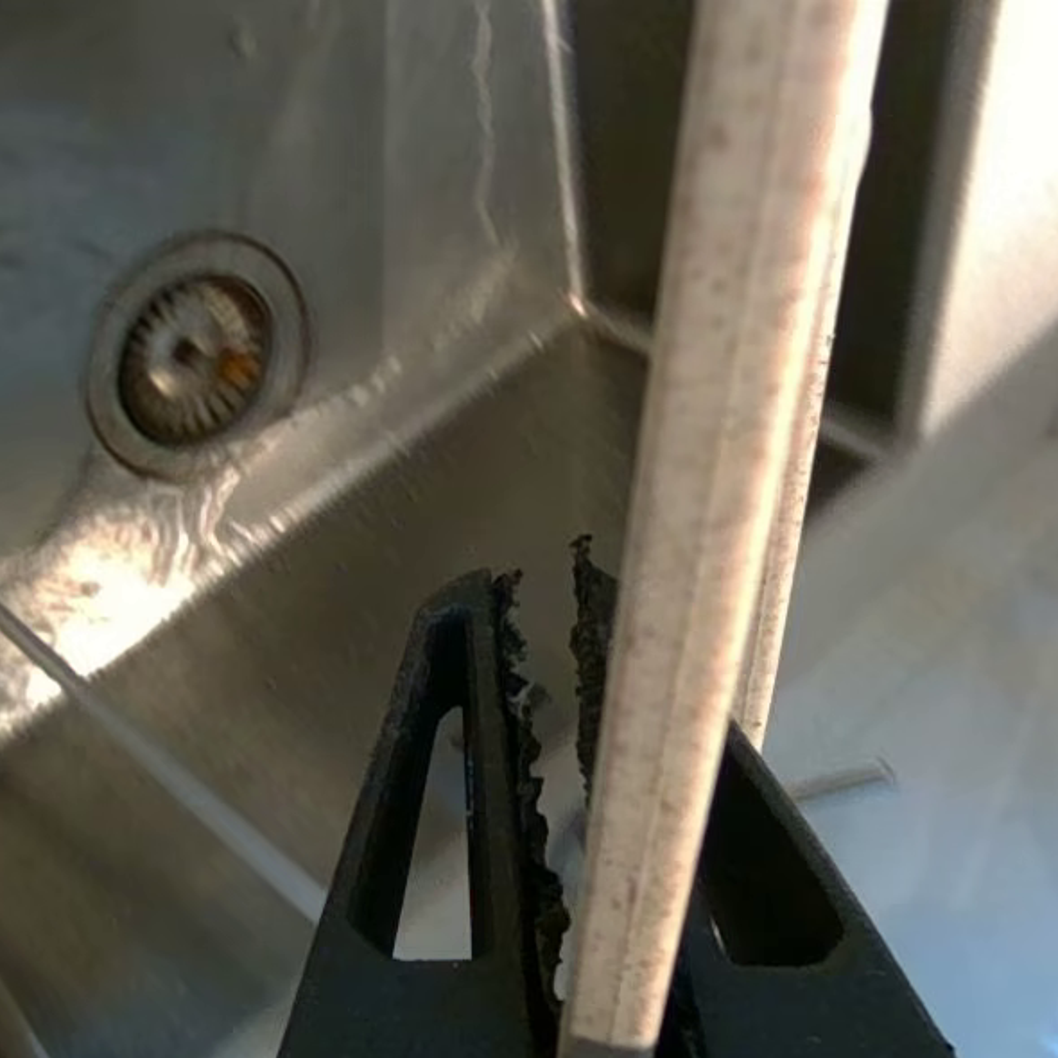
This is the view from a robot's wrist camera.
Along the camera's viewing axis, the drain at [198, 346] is 51.8 cm out.
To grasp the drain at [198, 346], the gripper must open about 11.2 cm.
